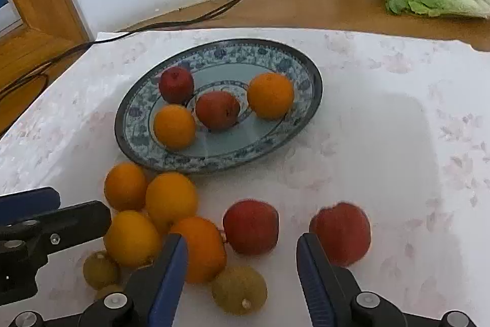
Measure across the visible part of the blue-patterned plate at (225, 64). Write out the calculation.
Physical size ≈ 17.3 cm
Edge pixels: (117, 139), (319, 72)
Apparent size = sqrt((319 - 117)^2 + (139 - 72)^2) = 213 px
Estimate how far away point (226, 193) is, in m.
0.20
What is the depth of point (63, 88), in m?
0.36
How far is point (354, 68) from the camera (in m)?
0.27
